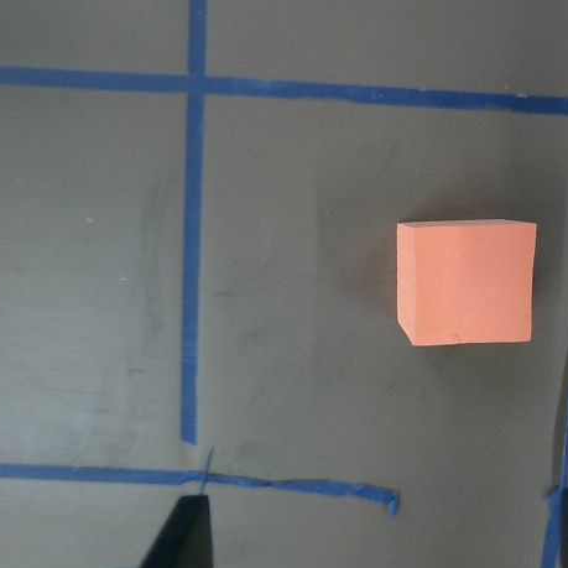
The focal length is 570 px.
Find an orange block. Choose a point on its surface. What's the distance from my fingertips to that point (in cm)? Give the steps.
Where the fingertips would meet: pixel (382, 506), depth: about 16.0 cm
Orange block: pixel (464, 271), depth: about 28.6 cm
Forward = object depth - fingertip depth = 28.6 - 16.0 = 12.6 cm
Right of the fingertips: about 5.1 cm
Down from the fingertips: about -7.2 cm
Total distance = sqrt(forward^2 + right^2 + down^2) = sqrt(12.6^2 + 5.1^2 + (-7.2)^2) = 15.4 cm
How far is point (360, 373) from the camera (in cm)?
35.6
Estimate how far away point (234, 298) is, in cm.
34.7
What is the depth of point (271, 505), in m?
0.370
